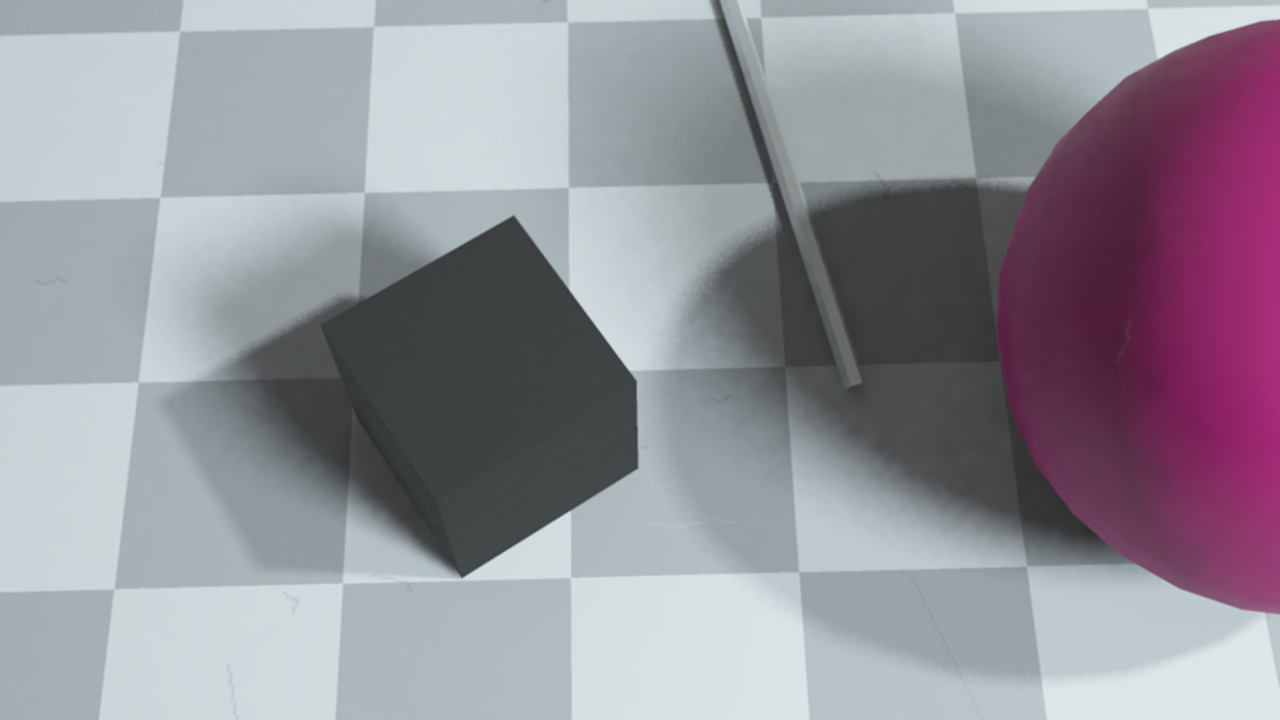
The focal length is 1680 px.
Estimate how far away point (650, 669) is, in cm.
22.9
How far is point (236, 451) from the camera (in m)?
0.243
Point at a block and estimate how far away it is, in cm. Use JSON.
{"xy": [488, 393], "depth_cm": 21.4}
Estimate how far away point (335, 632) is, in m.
0.231
